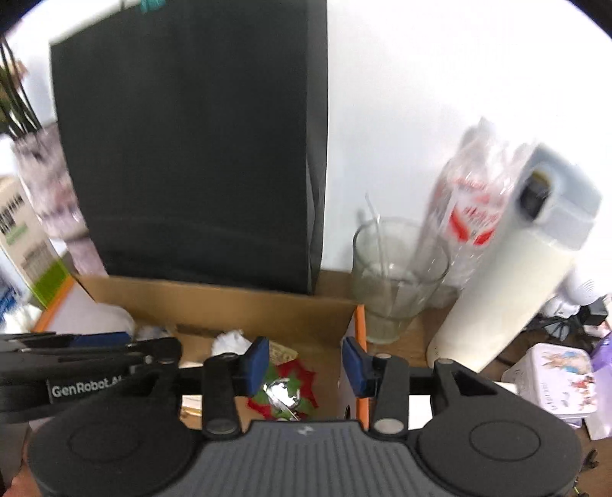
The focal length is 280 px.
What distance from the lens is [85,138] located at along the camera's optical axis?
0.561ft

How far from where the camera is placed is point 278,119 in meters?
0.143

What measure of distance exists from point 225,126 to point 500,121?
242 mm

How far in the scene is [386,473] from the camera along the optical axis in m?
0.042

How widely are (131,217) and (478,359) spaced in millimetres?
343

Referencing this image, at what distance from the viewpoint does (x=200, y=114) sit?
0.152m

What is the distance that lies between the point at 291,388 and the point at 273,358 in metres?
0.049

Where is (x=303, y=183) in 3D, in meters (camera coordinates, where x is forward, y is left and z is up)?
(0.169, 0.002, 0.056)

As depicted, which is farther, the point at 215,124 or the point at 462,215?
the point at 462,215

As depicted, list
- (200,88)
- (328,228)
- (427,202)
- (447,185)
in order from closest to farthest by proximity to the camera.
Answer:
(200,88) < (447,185) < (427,202) < (328,228)

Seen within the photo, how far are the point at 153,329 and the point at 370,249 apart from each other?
23.1 cm

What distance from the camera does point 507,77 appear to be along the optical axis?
0.160 metres

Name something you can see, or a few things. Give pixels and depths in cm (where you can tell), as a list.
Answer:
- white bottle (512, 275): 14.9 cm
- carton (23, 236)
- glass (394, 275)
- black paper bag (194, 145): 16.9 cm

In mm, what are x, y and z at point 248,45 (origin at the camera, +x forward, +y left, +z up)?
(115, 32, 125)

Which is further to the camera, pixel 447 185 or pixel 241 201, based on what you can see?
pixel 447 185

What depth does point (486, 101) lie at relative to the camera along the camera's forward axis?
0.185 meters

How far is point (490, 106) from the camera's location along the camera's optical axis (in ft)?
0.616

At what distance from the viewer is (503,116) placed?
0.617 ft
